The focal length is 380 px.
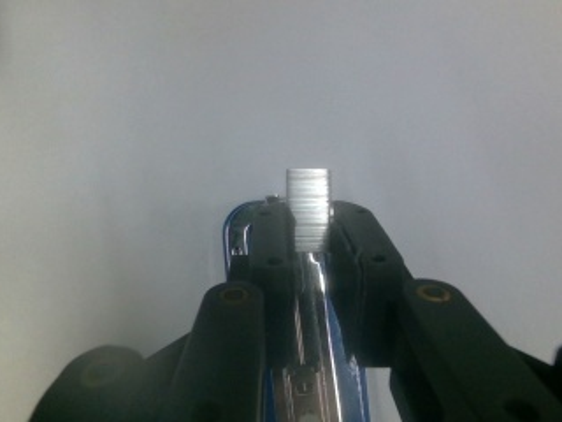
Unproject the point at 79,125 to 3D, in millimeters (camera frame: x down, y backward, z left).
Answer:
(-45, -197, 105)

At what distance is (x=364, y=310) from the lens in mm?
75

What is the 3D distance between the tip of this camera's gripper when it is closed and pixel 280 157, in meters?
0.086

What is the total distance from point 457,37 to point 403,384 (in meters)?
0.201

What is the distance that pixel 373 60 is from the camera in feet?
0.669

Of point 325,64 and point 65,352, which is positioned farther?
point 325,64

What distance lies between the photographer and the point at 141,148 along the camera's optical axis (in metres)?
0.194

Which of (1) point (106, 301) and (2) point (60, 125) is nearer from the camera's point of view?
(1) point (106, 301)

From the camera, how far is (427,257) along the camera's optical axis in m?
0.179

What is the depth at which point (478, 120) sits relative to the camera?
0.641 ft

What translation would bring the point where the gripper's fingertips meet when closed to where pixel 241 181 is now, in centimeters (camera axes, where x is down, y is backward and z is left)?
(-2.1, -7.7, 2.7)

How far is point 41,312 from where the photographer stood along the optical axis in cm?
17.5

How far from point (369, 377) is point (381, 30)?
17.7cm

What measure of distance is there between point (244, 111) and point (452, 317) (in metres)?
0.159

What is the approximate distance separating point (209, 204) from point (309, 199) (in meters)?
0.095

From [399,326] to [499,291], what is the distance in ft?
0.439

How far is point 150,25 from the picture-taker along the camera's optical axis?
21.1 centimetres

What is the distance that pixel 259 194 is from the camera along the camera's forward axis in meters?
0.188

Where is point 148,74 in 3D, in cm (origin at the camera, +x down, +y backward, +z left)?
(-7.3, -20.4, 7.1)

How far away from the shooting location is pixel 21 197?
188 mm

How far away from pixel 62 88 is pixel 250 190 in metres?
0.118

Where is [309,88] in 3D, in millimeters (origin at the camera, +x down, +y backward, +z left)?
(-64, -201, -15)

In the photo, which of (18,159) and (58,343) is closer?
(58,343)

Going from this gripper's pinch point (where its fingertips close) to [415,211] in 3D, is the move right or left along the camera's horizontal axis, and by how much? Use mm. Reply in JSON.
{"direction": "right", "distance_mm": 58}

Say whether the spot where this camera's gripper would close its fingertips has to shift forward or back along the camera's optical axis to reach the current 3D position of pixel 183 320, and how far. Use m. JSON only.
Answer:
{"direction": "forward", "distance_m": 0.062}
